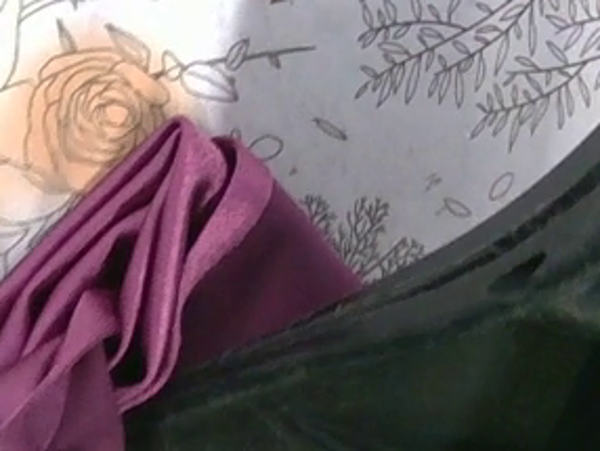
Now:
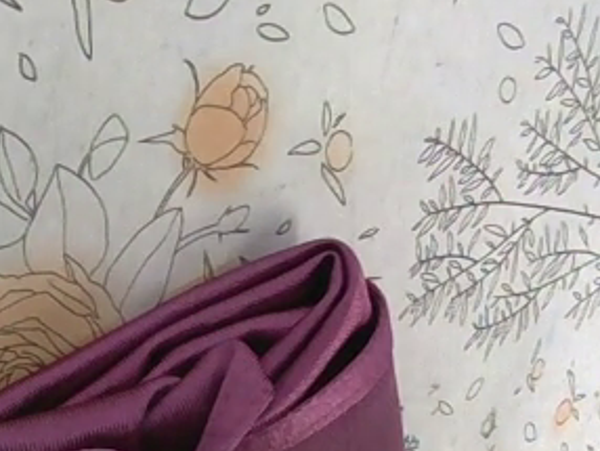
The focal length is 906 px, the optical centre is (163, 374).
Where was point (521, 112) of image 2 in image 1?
out of view
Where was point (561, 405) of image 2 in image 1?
out of view
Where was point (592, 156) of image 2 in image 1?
out of view
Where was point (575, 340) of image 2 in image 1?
out of view
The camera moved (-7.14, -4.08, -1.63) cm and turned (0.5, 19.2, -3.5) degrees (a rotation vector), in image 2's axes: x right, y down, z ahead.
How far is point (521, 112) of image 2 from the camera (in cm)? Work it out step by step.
In image 1: out of view, so can't triangulate
Estimated depth: about 20.5 cm
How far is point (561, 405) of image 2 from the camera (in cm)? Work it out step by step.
In image 1: out of view, so can't triangulate
Estimated depth: about 26.2 cm
